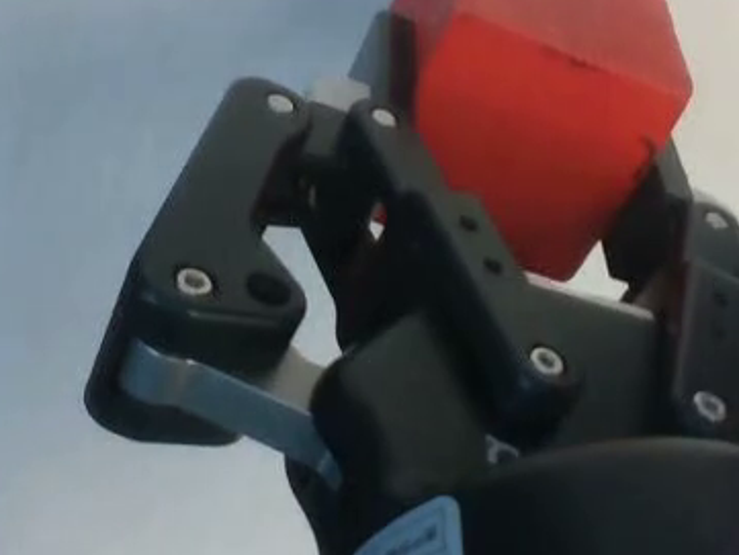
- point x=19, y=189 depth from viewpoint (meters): 0.36
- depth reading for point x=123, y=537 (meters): 0.46
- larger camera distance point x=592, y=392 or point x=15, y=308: point x=15, y=308
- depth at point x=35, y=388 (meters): 0.42
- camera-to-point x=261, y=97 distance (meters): 0.19
